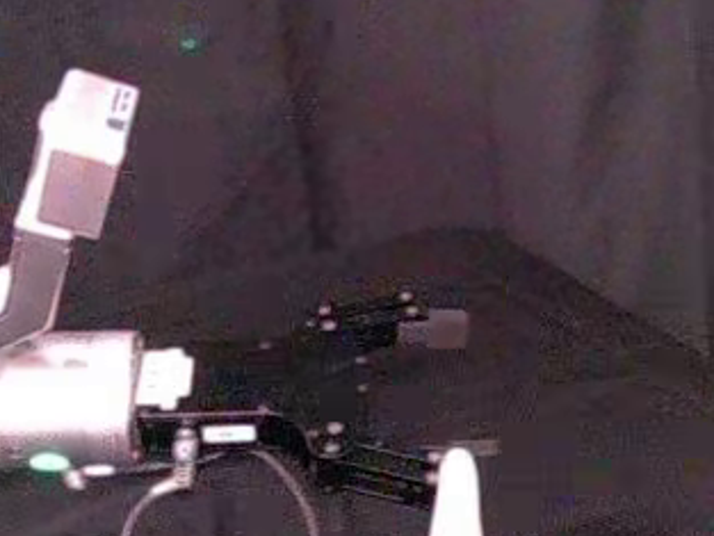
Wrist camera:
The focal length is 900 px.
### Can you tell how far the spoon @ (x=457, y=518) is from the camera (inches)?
Approximately 5.7in.

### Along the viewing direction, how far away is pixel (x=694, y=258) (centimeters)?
Approximately 91.3cm.

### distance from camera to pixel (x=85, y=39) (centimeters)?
Approximately 75.1cm.

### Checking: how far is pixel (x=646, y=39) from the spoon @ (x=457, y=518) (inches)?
Approximately 30.6in.

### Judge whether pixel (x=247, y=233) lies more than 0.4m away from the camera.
Yep.

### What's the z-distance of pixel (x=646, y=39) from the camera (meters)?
Approximately 0.833m.

